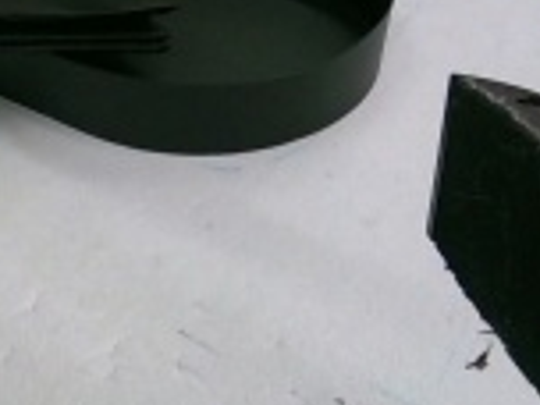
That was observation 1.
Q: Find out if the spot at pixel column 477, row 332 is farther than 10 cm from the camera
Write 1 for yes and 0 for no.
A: 1
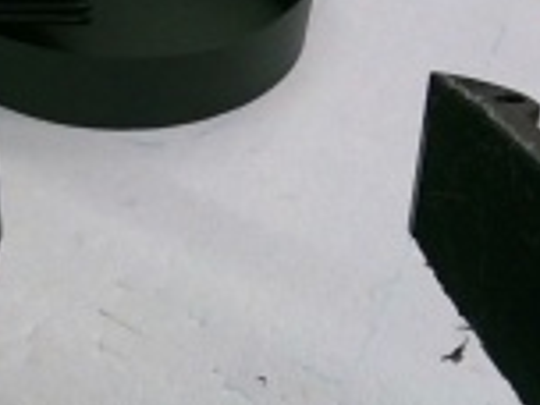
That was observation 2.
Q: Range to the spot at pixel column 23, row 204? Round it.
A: about 23 cm
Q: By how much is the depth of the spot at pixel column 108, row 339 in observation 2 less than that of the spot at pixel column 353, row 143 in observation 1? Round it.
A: 8 cm
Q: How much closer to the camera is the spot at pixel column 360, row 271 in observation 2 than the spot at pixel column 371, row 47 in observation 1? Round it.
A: 5 cm
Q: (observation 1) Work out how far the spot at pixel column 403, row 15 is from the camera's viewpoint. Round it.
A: about 36 cm
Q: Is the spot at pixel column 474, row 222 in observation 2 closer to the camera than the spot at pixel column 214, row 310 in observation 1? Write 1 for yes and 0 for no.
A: 1
